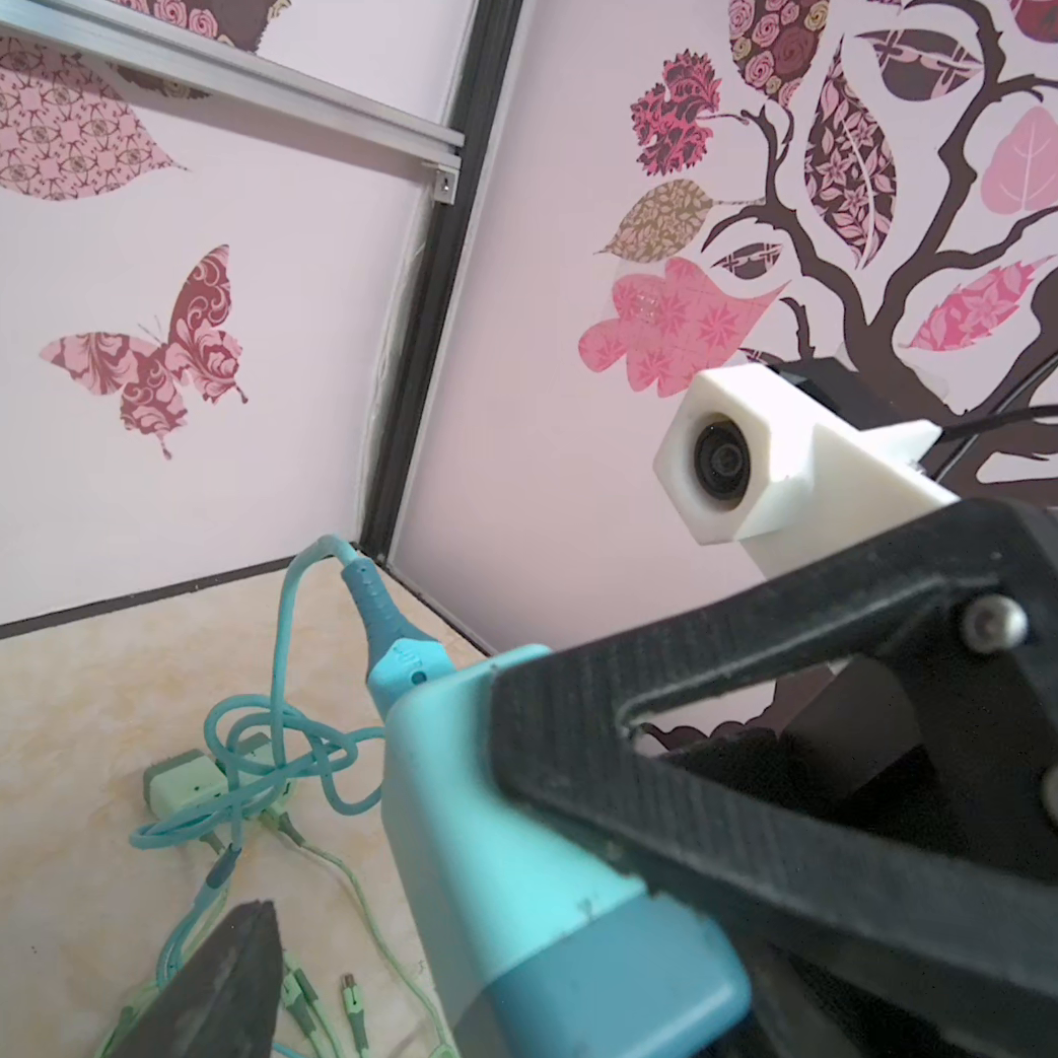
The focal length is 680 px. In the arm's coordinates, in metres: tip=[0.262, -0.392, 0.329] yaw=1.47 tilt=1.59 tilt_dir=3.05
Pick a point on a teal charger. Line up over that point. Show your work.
Teal charger: at (587, 983)
Where the gripper would land: (467, 944)
Gap right in the picture ≈ 0.006 m
Gap up in the picture ≈ -0.019 m
Picture right, in the arm's axes = (cos(yaw), sin(yaw)) = (cos(1.47), sin(1.47)) = (0.101, 0.995)
Picture up, in the arm's axes = (-sin(yaw), cos(yaw)) = (-0.995, 0.101)
Move = gap right × picture right + gap up × picture up = 0.006 × (0.101, 0.995) + (-0.019) × (-0.995, 0.101) = (0.020, 0.004) m
Target = tip + move = (0.262, -0.392) + (0.020, 0.004) = (0.282, -0.388) m
Length of the move = √(0.020² + 0.004²) = 0.02040 m
Lined up before the move (within 0.02 m)? 0.02040 ≥ 0.02, so no
